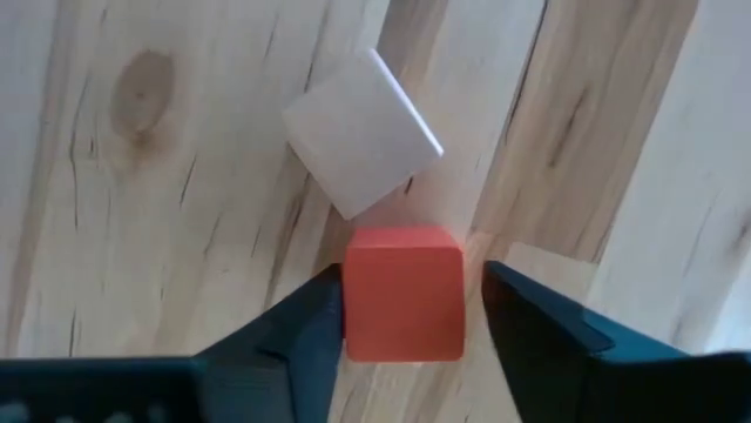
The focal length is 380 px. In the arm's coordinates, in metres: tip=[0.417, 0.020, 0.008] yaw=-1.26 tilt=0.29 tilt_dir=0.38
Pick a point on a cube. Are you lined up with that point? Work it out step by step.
Cube: at (403, 275)
Where the gripper would land: (420, 276)
Error right in the image: about -0.006 m
Error up in the image: about 0.005 m
Image right, in the arm's axes = (cos(yaw), sin(yaw)) = (cos(-1.26), sin(-1.26)) = (0.306, -0.952)
Image up, in the arm's axes = (-sin(yaw), cos(yaw)) = (0.952, 0.306)
Move = error right * image right + error up * image up = -0.006 * (0.306, -0.952) + 0.005 * (0.952, 0.306) = (0.003, 0.007) m
Goal = tip + move = (0.417, 0.020) + (0.003, 0.007) = (0.420, 0.027) m
Distance to move = sqrt(0.003^2 + 0.007^2) = 0.008 m
Lined up (within 0.02 m)? 0.008 < 0.02, so yes
